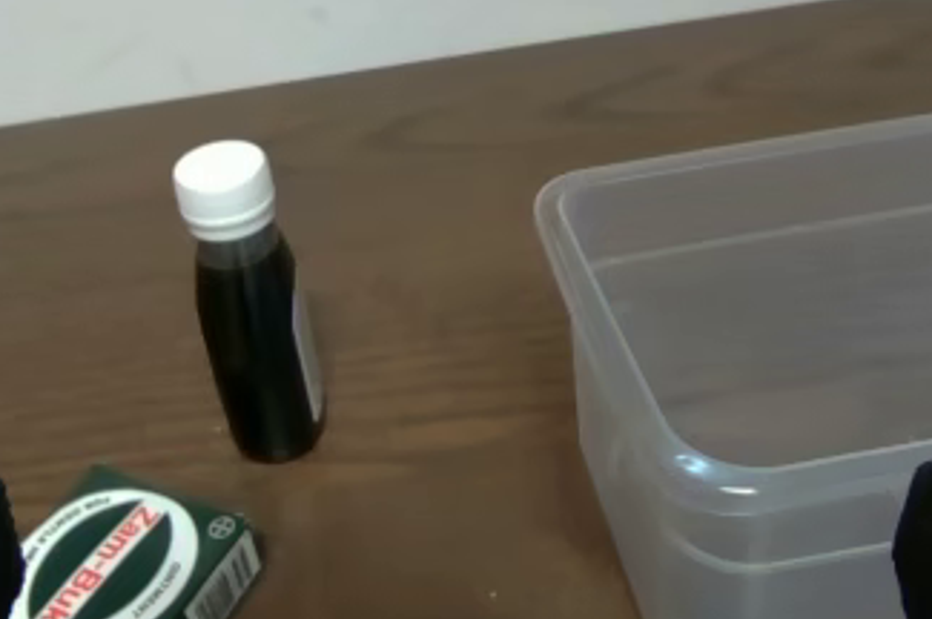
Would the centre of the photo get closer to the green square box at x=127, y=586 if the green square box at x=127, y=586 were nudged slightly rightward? Yes.
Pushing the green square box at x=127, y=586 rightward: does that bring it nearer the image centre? Yes.
